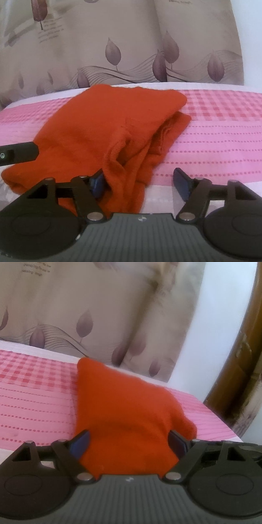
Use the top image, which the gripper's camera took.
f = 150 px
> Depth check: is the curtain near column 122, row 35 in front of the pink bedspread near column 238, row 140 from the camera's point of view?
no
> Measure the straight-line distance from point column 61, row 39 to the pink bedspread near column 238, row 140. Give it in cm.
about 61.5 cm
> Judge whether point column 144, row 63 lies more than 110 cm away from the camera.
no
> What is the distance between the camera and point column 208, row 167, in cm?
about 15.7 cm
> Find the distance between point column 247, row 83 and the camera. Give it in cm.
about 37.6 cm
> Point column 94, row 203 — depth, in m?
about 0.067 m
